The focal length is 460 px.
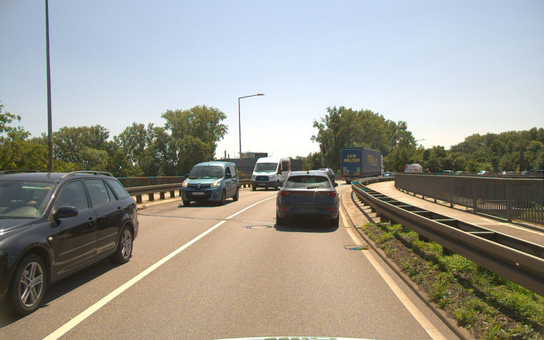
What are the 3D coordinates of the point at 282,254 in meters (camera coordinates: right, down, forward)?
(0.11, 1.52, 8.35)

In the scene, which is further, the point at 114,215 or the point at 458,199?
the point at 458,199

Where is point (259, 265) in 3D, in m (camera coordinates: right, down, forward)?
(-0.27, 1.51, 7.37)

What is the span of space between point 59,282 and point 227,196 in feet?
48.0

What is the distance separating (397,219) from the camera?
9082mm

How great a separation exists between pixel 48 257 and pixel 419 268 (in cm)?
472

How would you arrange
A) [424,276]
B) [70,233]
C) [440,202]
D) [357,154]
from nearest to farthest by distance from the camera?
[70,233] < [424,276] < [440,202] < [357,154]

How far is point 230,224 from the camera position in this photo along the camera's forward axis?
12.9m

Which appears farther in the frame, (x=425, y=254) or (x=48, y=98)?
(x=48, y=98)

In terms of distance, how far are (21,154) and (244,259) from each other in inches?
563

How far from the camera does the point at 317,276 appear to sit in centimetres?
680

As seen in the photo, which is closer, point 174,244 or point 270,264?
point 270,264

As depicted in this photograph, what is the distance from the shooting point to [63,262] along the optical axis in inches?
213

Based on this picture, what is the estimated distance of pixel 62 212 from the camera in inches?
259

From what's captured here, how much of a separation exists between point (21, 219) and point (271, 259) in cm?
394

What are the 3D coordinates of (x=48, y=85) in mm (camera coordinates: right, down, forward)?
(-8940, -3037, 17958)

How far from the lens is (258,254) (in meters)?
8.33

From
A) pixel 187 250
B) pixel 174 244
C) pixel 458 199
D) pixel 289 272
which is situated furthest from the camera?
pixel 458 199

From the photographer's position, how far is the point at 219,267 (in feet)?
24.0

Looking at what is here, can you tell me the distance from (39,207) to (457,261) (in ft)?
19.6

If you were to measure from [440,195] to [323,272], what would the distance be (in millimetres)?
11735

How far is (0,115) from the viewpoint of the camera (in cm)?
1656

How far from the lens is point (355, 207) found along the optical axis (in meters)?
17.1
